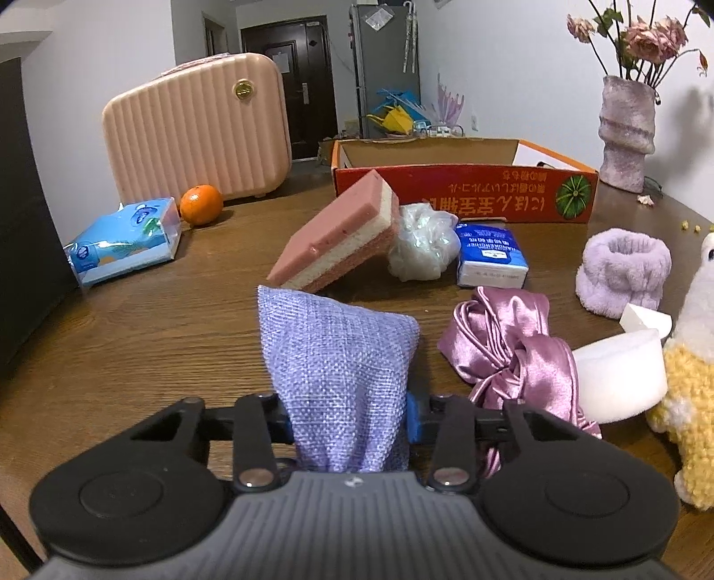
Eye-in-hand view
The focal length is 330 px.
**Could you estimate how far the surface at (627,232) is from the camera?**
0.213 m

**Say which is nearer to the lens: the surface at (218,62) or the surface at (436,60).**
the surface at (218,62)

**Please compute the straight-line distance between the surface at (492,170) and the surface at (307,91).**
4.615 m

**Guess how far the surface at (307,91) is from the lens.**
3.947 m

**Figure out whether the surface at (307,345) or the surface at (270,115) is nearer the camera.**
the surface at (307,345)

